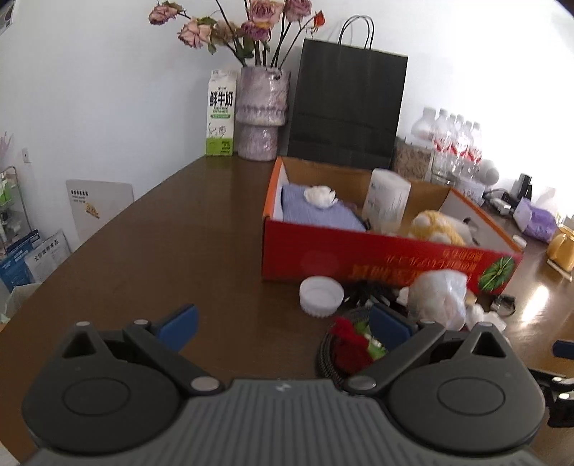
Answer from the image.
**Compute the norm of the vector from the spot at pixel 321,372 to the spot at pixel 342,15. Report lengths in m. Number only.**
0.786

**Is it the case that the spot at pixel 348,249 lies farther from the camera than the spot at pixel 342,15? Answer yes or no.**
no

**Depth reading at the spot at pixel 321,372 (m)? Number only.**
0.183

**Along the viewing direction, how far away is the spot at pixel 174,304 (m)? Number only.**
0.231

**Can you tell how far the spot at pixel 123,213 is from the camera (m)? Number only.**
0.370

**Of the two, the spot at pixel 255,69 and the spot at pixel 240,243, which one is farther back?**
spot at pixel 255,69

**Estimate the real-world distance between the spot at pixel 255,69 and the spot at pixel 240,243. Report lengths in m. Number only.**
0.451

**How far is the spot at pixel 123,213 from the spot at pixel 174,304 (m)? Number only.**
0.229

